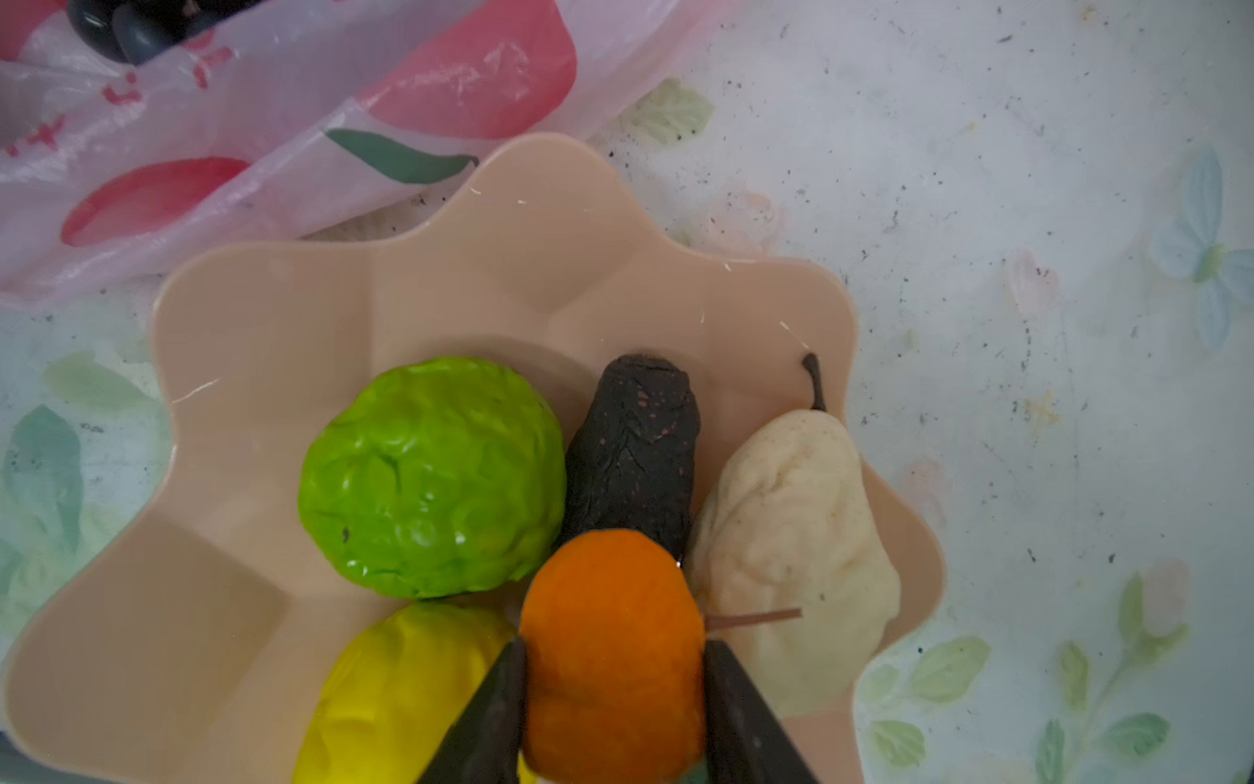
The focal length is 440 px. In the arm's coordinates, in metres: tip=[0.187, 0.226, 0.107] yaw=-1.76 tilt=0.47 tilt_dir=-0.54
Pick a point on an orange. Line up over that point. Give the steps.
Orange: at (612, 596)
Going straight down, the gripper lands at: (609, 667)
Gap right in the picture ≈ 0.000 m
Gap up in the picture ≈ 0.017 m
Picture right, in the arm's axes = (cos(yaw), sin(yaw)) = (cos(-1.76), sin(-1.76)) = (-0.188, -0.982)
Picture up, in the arm's axes = (-sin(yaw), cos(yaw)) = (0.982, -0.188)
Move = gap right × picture right + gap up × picture up = 0.000 × (-0.188, -0.982) + 0.017 × (0.982, -0.188) = (0.017, -0.003) m
Target = tip + move = (0.187, 0.226) + (0.017, -0.003) = (0.204, 0.223) m
Distance to move = √(0.017² + (-0.003)²) = 0.017 m
Lined up before the move (within 0.02 m)? 0.017 < 0.02, so yes
